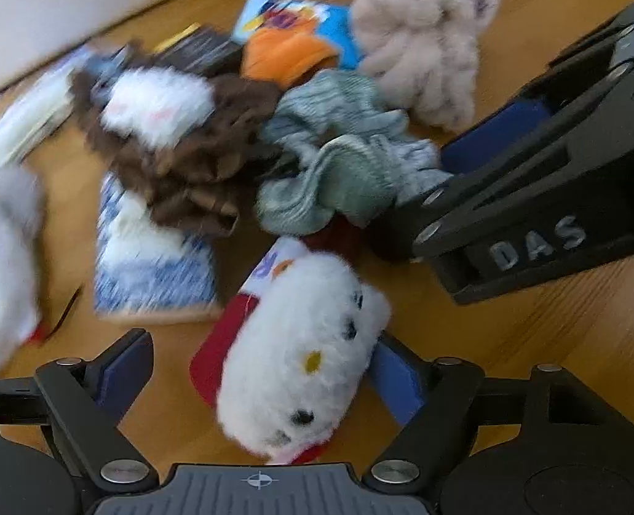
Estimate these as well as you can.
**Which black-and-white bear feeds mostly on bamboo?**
The giant panda

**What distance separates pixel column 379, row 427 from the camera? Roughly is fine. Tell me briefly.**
Around 14 cm.

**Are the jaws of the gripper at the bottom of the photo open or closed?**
The jaws at the bottom are spread open.

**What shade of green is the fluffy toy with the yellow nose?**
It isn't green; it's white.

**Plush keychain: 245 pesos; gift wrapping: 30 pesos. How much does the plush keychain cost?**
The plush keychain costs 245 pesos.

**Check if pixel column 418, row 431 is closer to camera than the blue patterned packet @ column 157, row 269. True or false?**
True.

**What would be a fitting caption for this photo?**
Robot grippers hover over a wooden surface scattered with soft toys, scrunchies and other small items.

